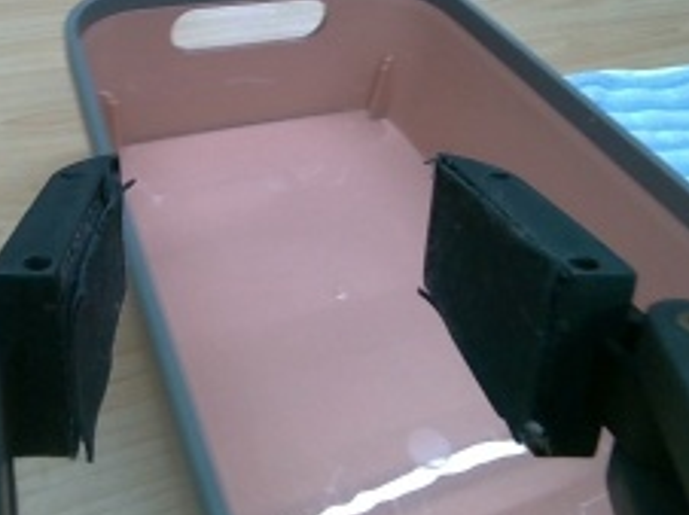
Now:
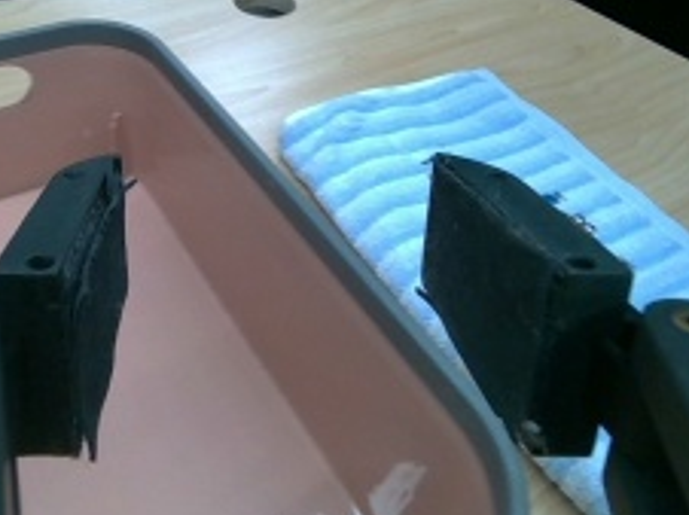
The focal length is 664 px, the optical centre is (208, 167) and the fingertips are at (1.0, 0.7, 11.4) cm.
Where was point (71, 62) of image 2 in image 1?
[362, 3]
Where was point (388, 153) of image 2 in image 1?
[633, 129]
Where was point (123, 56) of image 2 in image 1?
[413, 3]
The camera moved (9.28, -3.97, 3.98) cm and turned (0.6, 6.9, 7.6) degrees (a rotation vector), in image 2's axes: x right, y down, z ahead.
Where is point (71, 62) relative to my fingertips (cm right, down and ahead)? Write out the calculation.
Match in image 1: (362, 3)
Lens distortion: small
Without the rotation = (362, 3) rotated by (-0.6, -6.9, -7.6) degrees = (258, 0)
Disparity in x = 258 - 71 = 187 px
Pixels from centre = 258 - 208 = 50 px
Depth = (focal length × move right - pixels from centre × move ahead) / disparity = (664 × 9.28 - 50 × 3.98) / 187 = (6161.92 - 199) / 187 = 5962.92 / 187 = 31.9 cm
Right of the camera = (x - centre x) × depth / focal length = (71 - 208) × 31.9 / 664 = -6.6 cm
Down from the camera = (y - centre y) × depth / focal length = (62 - 167) × 31.9 / 664 = -5.0 cm
From the fingertips = (right, down, depth) - fingertips = (-6.6, -5.0, 31.9) - (1.0, 0.7, 11.4) = (-7.6, -5.7, 20.5) cm
Is that point where the fingertips would close? no
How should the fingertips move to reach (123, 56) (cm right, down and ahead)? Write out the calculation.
Match in image 1: (413, 3)
Lens distortion: small
Without the rotation = (413, 3) rotated by (-0.6, -6.9, -7.6) degrees = (306, -5)
Disparity in x = 306 - 123 = 183 px
Pixels from centre = 306 - 208 = 98 px
Depth = (focal length × move right - pixels from centre × move ahead) / disparity = (664 × 9.28 - 98 × 3.98) / 183 = (6161.92 - 390.04) / 183 = 5771.88 / 183 = 31.5 cm
Right of the camera = (x - centre x) × depth / focal length = (123 - 208) × 31.5 / 664 = -4.0 cm
Down from the camera = (y - centre y) × depth / focal length = (56 - 167) × 31.5 / 664 = -5.3 cm
From the fingertips = (right, down, depth) - fingertips = (-4.0, -5.3, 31.5) - (1.0, 0.7, 11.4) = (-5.0, -6.0, 20.1) cm
Is that point where the fingertips would close? no
